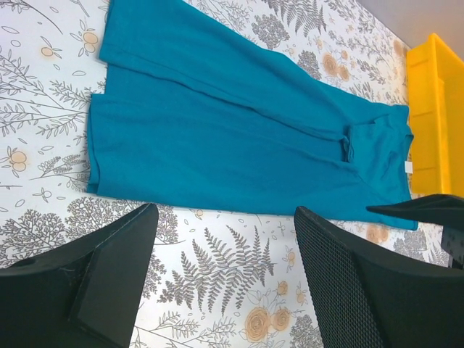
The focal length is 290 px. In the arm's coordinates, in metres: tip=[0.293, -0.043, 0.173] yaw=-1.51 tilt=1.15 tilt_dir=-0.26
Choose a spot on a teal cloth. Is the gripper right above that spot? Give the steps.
Teal cloth: pixel (206, 119)
Spot straight below the gripper: (131, 217)
Offset right in the image ≈ 0.078 m
Offset up in the image ≈ 0.113 m
Image right, in the arm's axes = (cos(yaw), sin(yaw)) = (cos(-1.51), sin(-1.51)) = (0.061, -0.998)
Image up, in the arm's axes = (-sin(yaw), cos(yaw)) = (0.998, 0.061)
Move = offset right × image right + offset up × image up = 0.078 × (0.061, -0.998) + 0.113 × (0.998, 0.061) = (0.118, -0.071) m
Target = tip + move = (0.293, -0.043) + (0.118, -0.071) = (0.411, -0.114) m
Distance to move = √(0.118² + (-0.071)²) = 0.138 m
Lined up (within 0.02 m)? 0.138 ≥ 0.02, so no
